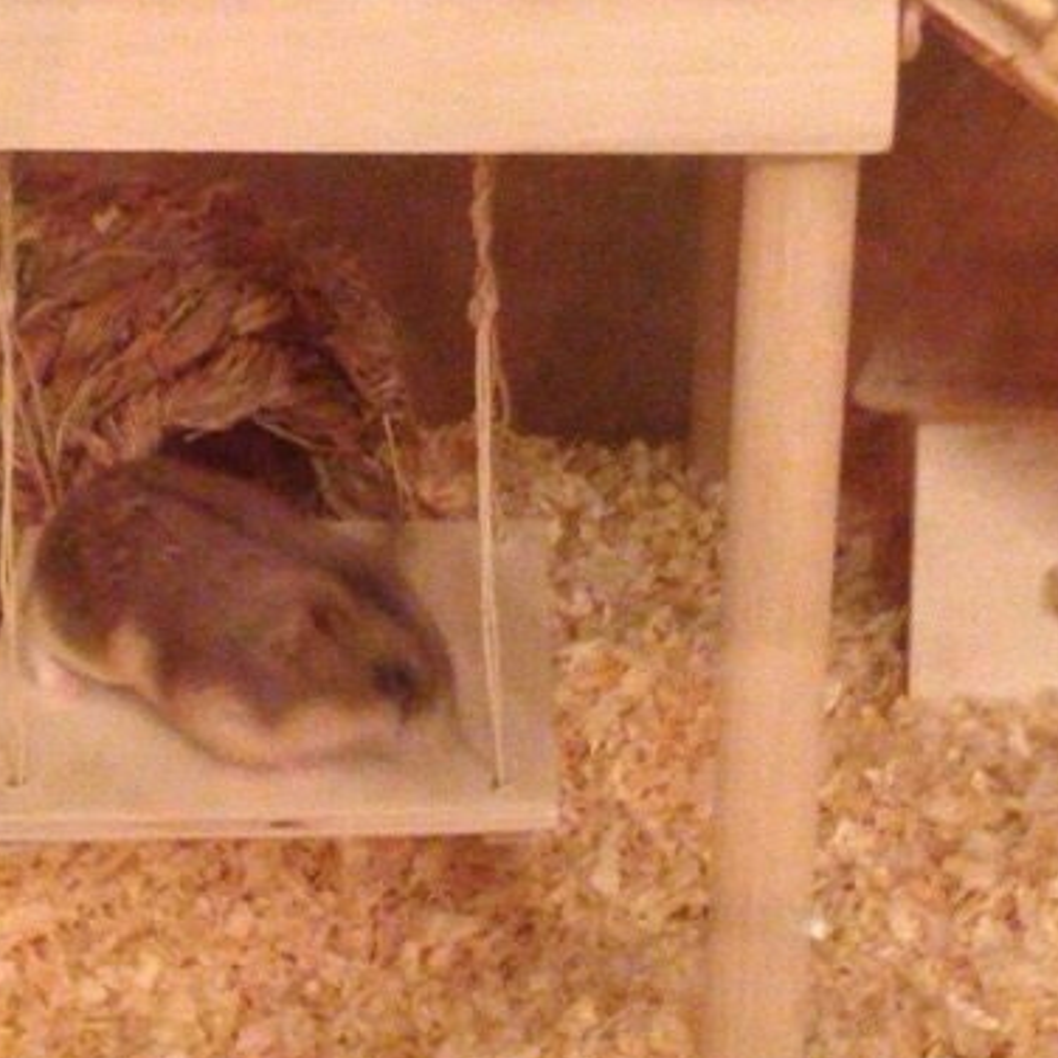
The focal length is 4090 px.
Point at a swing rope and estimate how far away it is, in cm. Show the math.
Position in the image: (9, 431)
Opposite edges: (4, 150), (15, 786)
Size in pixels = sqrt((15 - 4)**2 + (786 - 150)**2) = 636 px
Physical size ~ 13.1 cm
Depth = focal length * physical size / size in pixels = 4090 * 13.1 / 636 = 84.2 cm
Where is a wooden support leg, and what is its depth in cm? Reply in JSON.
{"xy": [778, 648], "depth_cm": 77.2}
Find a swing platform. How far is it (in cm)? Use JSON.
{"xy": [350, 794], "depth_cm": 80.8}
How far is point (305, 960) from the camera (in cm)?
89.5
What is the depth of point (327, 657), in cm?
83.1
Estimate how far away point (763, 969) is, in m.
0.801
